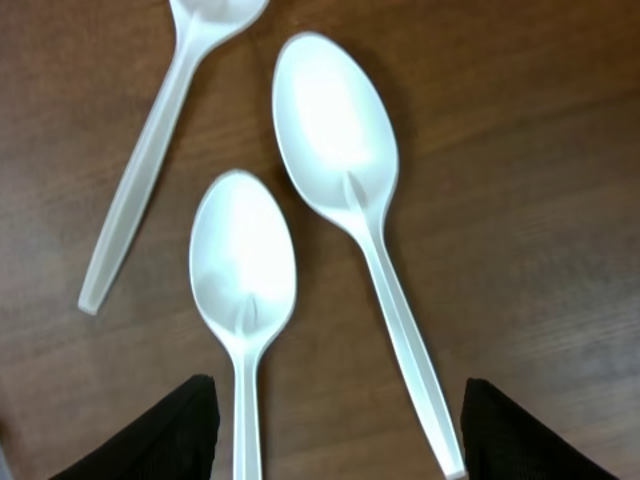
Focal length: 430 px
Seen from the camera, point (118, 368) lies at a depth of 0.169 m.
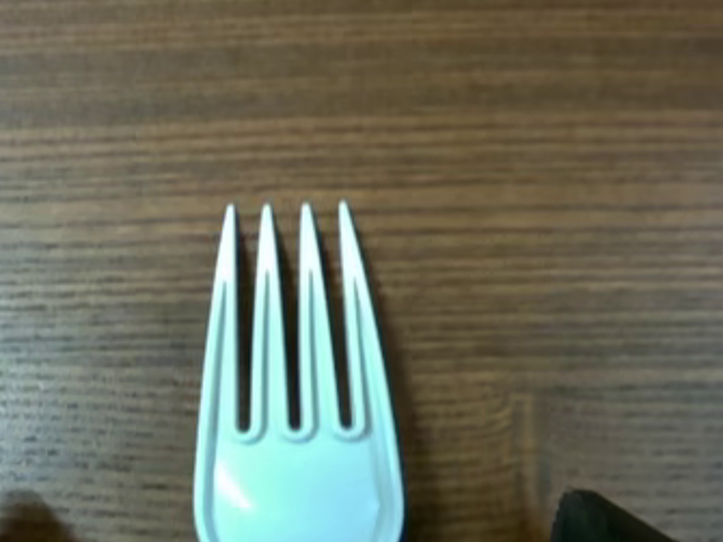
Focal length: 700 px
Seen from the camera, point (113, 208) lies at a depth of 0.115 m.
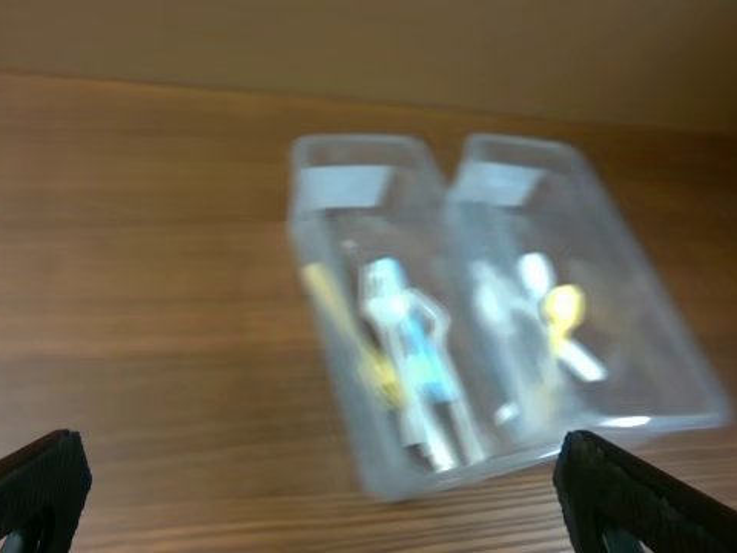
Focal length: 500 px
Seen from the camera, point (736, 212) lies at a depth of 0.743 m.
